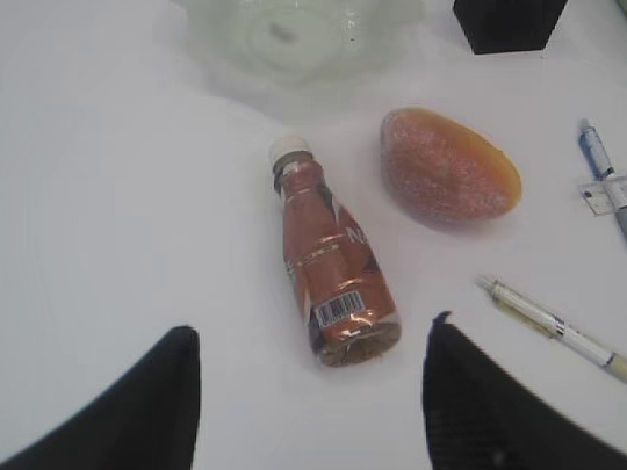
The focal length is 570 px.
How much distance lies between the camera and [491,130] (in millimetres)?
487

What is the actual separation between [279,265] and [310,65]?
0.207m

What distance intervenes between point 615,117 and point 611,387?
0.247 m

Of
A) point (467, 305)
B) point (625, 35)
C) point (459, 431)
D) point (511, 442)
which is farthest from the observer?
point (625, 35)

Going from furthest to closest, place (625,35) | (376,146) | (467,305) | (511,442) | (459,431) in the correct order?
1. (625,35)
2. (376,146)
3. (467,305)
4. (459,431)
5. (511,442)

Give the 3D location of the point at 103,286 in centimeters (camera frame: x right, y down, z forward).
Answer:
(-14.1, 3.4, 38.5)

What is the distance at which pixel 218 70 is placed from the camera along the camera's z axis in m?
0.500

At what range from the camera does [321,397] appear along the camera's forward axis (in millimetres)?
358

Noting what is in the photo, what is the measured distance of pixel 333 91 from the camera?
1.631 feet

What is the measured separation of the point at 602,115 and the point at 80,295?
449 millimetres

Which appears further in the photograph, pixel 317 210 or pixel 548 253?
pixel 548 253

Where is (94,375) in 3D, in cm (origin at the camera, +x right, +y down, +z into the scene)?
(-13.5, 8.6, 35.4)

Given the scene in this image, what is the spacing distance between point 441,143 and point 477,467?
327mm

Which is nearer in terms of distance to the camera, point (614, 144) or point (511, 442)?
point (511, 442)

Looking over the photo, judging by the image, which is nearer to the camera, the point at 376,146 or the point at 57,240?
the point at 57,240

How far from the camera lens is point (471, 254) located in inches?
16.57

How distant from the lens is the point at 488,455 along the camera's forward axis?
8.6cm

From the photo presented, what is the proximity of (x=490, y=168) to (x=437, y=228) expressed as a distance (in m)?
0.062

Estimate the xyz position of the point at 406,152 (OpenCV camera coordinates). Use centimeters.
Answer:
(6.6, -5.8, 40.1)

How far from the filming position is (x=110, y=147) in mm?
446

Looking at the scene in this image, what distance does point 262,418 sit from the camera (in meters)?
0.348

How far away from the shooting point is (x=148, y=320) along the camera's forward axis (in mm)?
375

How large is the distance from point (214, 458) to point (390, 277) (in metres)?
0.165
